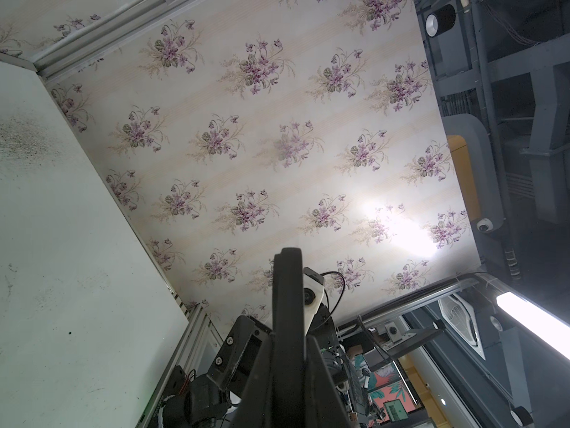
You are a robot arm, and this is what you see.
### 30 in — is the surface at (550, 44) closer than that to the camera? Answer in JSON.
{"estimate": false}

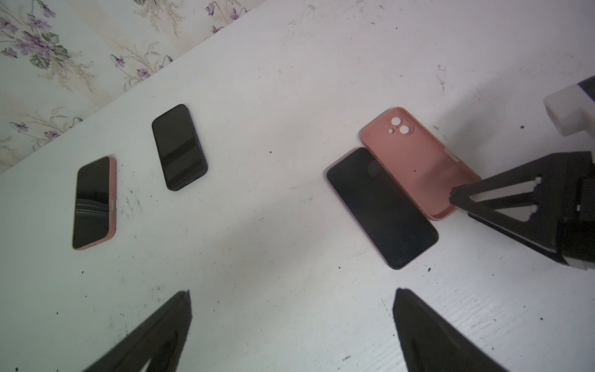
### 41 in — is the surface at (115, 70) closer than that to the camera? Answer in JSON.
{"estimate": true}

